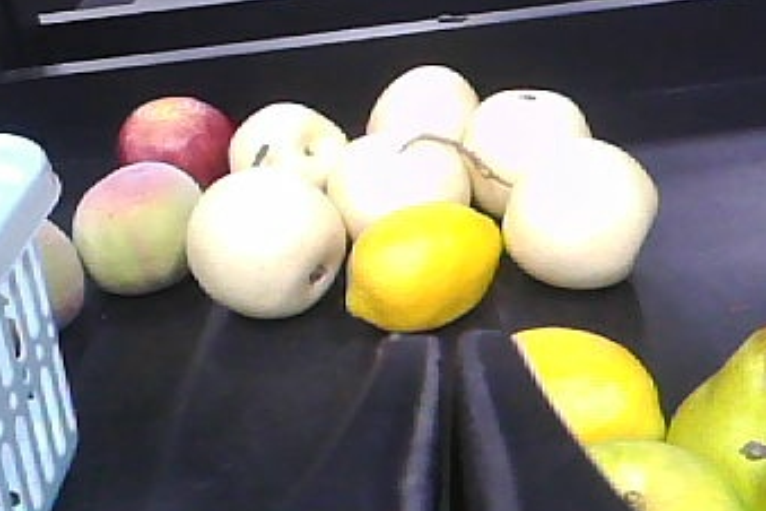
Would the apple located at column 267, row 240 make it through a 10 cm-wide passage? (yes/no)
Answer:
Yes
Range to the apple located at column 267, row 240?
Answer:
59.2 cm
